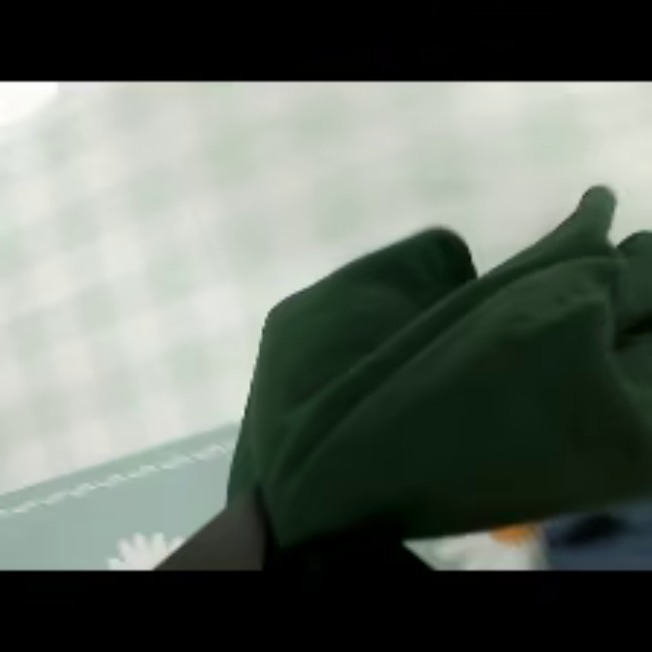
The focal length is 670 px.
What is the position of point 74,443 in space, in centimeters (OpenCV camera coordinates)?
(-19.9, 7.8, 63.5)

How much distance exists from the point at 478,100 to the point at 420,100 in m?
0.043

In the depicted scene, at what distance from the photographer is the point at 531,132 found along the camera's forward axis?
484mm

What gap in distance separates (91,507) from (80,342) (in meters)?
0.158

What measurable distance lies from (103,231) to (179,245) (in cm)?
7.7

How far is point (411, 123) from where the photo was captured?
1.674 ft

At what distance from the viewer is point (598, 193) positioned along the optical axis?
0.463 m

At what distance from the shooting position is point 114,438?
2.033 feet

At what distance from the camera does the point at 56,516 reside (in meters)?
0.649

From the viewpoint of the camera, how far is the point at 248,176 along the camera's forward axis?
0.556 meters

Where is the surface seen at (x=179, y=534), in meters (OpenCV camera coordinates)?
(-0.095, 0.157, 0.607)

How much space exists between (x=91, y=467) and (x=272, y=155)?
33.0cm

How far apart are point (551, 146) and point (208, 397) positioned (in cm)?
33.4

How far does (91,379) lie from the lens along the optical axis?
2.039ft

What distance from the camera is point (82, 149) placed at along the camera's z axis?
0.603 metres

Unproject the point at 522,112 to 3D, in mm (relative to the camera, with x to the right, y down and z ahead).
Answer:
(173, -181, 485)

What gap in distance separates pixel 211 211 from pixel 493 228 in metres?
0.232

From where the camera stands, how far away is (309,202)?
1.774 feet
